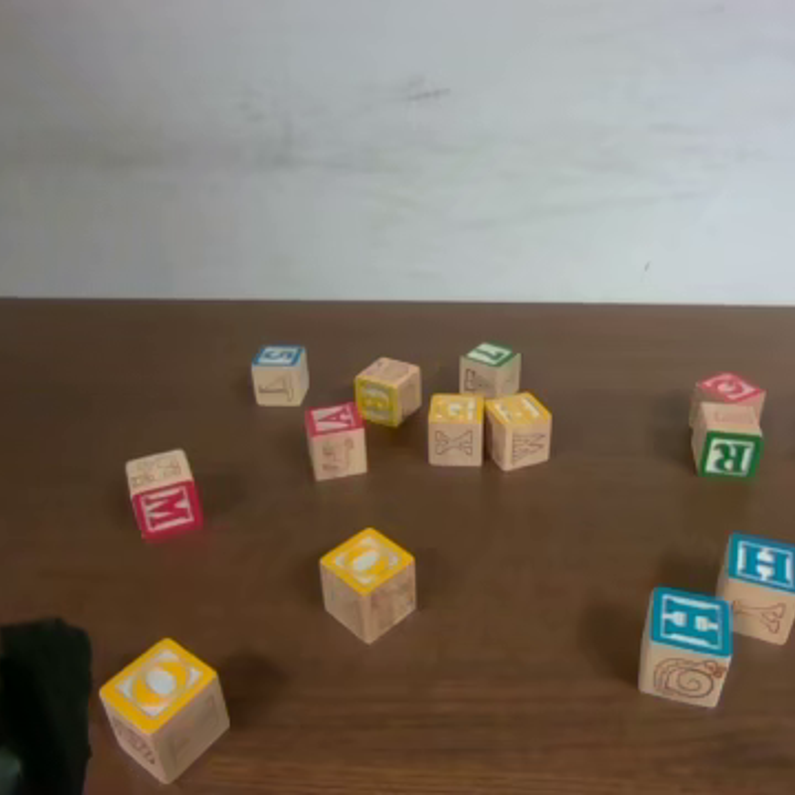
the block at pixel (164, 703) ↔ the cube at pixel (685, 659) distance:
7.4in
width of the cube at pixel (685, 659) in scene:
1.2in
gripper opening for the block at pixel (164, 703):
1.6in
